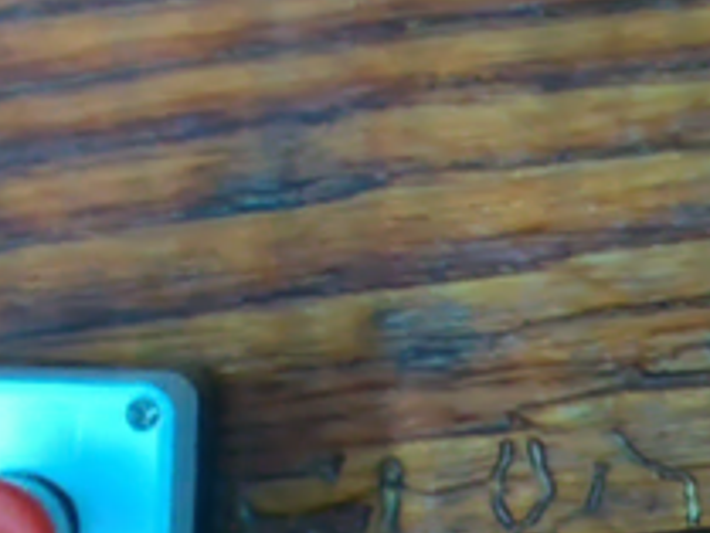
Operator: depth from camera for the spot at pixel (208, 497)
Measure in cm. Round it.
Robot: It's 43 cm away.
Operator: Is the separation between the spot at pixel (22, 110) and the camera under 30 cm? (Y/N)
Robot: N
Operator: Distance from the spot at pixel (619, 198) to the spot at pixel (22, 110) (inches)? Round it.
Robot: approx 7 in
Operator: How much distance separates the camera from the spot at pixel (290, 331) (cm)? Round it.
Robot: Maybe 43 cm.
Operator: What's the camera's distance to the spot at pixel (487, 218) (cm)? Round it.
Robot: It's 43 cm away.
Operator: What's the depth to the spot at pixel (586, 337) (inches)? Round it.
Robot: Somewhere near 17 in.
